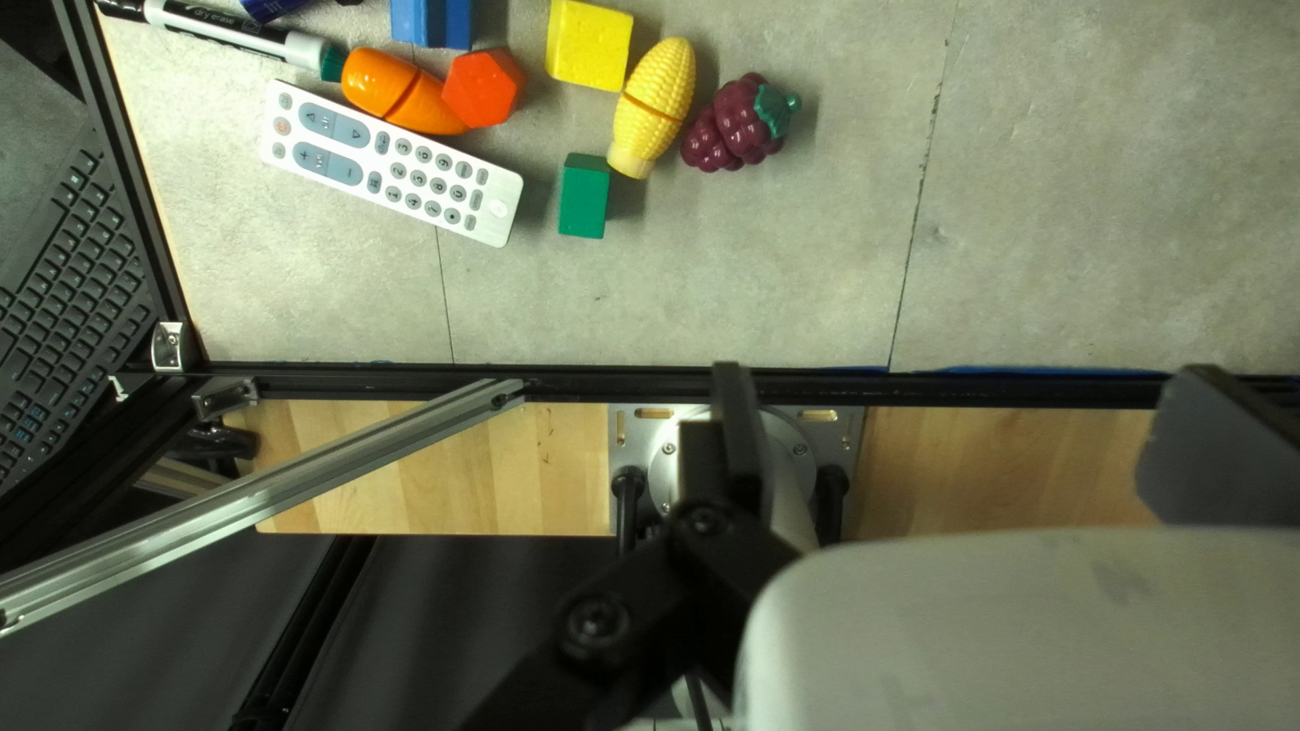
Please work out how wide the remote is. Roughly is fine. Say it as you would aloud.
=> Five centimetres.
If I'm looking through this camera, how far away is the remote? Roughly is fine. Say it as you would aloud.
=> Forty-two centimetres.
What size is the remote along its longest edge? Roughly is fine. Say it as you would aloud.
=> Fifteen centimetres.
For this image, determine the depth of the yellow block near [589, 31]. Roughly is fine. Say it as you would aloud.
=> Thirty-eight centimetres.
